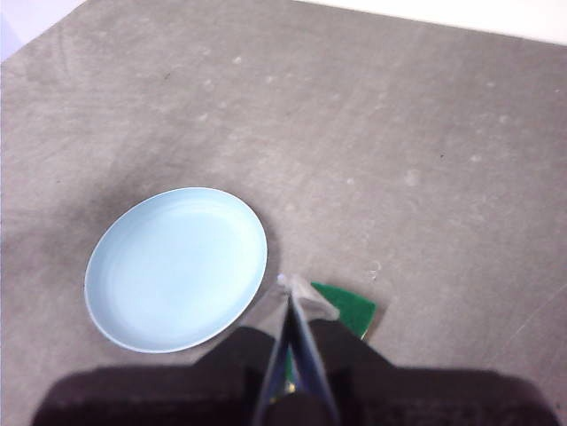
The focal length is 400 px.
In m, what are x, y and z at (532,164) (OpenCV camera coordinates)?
(0.296, -0.058, 0.491)

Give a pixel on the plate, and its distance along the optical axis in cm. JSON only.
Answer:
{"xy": [178, 267], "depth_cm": 45.3}

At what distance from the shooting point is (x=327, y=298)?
0.382 meters

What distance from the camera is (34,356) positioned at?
418 millimetres

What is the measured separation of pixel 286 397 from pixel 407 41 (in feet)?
2.260

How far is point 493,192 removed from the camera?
1.555 feet

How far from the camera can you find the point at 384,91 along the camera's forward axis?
59.5 cm

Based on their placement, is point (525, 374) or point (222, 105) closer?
point (525, 374)

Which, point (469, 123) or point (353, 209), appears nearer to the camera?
point (353, 209)

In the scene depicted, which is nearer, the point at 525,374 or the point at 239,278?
the point at 525,374

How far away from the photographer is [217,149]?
1.845 ft

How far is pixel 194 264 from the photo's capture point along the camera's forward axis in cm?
45.3

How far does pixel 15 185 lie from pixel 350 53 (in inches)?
21.23

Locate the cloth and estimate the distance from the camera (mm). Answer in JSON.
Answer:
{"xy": [345, 312], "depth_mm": 375}

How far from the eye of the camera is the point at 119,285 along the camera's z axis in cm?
44.4

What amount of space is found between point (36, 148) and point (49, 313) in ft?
0.923

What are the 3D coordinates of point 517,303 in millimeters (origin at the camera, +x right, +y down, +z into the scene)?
(225, 90, 398)

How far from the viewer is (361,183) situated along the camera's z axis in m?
0.502

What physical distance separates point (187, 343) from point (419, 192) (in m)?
0.314
